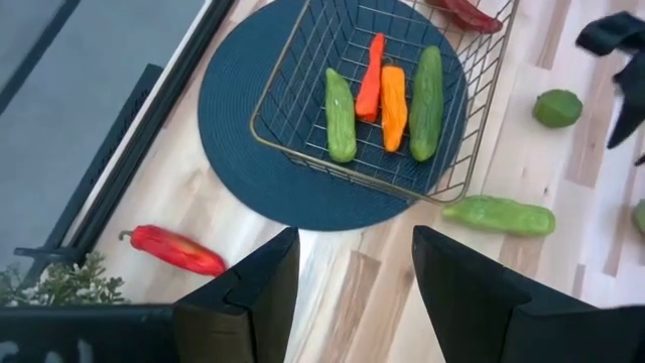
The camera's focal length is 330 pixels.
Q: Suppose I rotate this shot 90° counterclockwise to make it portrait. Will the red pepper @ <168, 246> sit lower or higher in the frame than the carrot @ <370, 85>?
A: lower
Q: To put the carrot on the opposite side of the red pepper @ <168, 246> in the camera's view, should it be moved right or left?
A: left
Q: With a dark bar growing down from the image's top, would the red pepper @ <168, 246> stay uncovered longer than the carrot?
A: yes
